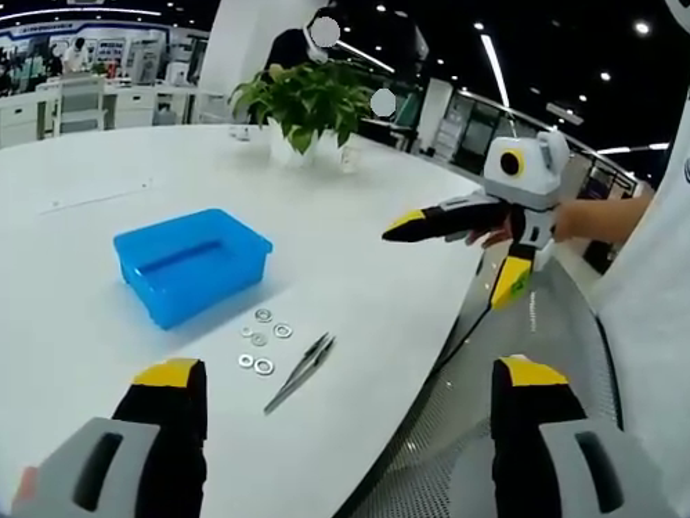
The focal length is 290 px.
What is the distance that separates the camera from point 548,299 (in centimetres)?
28.2

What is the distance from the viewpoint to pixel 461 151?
5.29 metres

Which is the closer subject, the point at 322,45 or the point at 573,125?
the point at 322,45

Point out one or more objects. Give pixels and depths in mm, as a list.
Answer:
- container (192, 263): 342 mm

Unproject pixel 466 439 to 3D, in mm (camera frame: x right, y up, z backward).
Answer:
(108, -166, -212)

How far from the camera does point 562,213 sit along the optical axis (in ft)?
0.83

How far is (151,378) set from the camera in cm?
7.7

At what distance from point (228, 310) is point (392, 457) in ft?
0.74

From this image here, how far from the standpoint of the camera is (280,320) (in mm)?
316

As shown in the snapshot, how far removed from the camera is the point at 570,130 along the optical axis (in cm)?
419.2

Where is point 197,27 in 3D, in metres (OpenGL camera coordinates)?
(-2.294, 3.456, -2.966)

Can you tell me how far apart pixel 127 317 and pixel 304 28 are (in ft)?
5.77

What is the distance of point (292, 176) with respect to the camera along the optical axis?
29.34 inches

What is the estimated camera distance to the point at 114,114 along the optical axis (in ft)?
5.57

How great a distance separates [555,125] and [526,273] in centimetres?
635.8

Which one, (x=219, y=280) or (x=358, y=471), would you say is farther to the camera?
(x=219, y=280)

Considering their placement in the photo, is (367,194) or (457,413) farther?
(367,194)

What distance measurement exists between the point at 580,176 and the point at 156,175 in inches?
265.25
